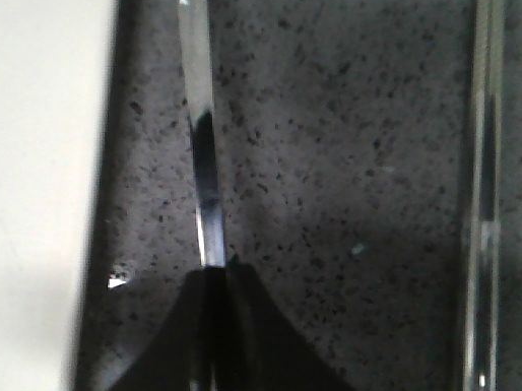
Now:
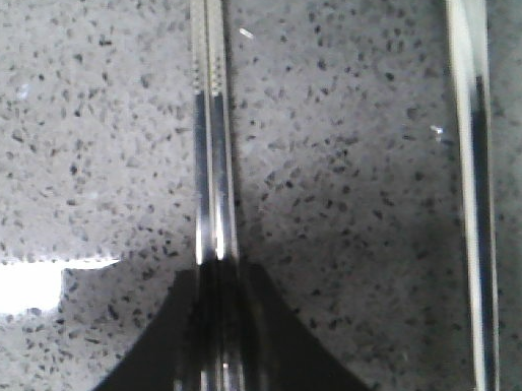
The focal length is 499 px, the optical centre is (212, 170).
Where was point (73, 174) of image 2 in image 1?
[378, 148]
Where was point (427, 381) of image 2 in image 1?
out of view
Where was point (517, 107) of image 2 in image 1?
out of view
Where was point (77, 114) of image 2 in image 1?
[391, 96]
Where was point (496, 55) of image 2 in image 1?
out of view
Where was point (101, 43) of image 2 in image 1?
[423, 39]
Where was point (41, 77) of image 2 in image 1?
[364, 60]
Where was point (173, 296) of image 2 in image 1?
on the gripper
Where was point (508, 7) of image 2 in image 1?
out of view
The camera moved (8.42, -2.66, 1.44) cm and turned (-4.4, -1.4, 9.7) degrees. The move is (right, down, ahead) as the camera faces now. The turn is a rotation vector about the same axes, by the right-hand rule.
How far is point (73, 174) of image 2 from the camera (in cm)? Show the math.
Match in image 1: (378, 148)
Lens distortion: small
Corrected for the turn = (378, 148) rotated by (4.4, 1.4, -9.7) degrees = (384, 80)
Disparity in x = 384 - 73 = 311 px
Pixels from centre = 384 - 212 = 172 px
Depth = (focal length · move right - pixels from centre · move ahead) / disparity = (499 · 8.42 - 172 · 1.44) / 311 = (4201.58 - 247.68) / 311 = 3953.9 / 311 = 12.7 cm
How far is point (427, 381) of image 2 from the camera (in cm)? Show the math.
Match in image 1: out of view, so can't triangulate
Estimated depth ≈ 12.4 cm
